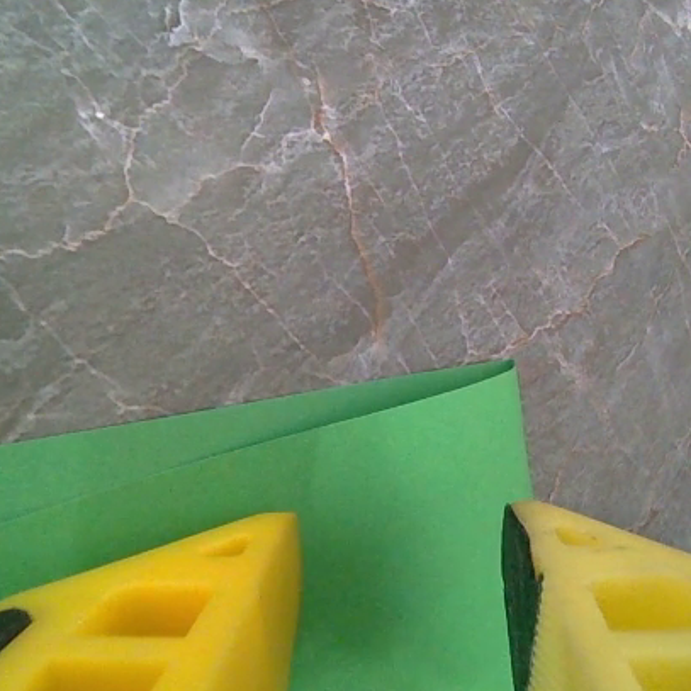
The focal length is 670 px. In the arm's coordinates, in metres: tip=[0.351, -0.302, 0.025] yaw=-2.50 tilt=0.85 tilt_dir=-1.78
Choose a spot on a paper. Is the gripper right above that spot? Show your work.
Paper: at (382, 469)
Spot straight below the gripper: (347, 520)
Error right in the picture ≈ 0.006 m
Error up in the picture ≈ 0.007 m
Picture right, in the arm's axes = (cos(yaw), sin(yaw)) = (cos(-2.50), sin(-2.50)) = (-0.801, -0.598)
Picture up, in the arm's axes = (-sin(yaw), cos(yaw)) = (0.598, -0.801)
Move = error right × picture right + error up × picture up = 0.006 × (-0.801, -0.598) + 0.007 × (0.598, -0.801) = (-0.001, -0.009) m
Target = tip + move = (0.351, -0.302) + (-0.001, -0.009) = (0.350, -0.311) m
Distance to move = √((-0.001)² + (-0.009)²) = 0.009 m
Lined up (within 0.02 m)? 0.009 < 0.02, so yes
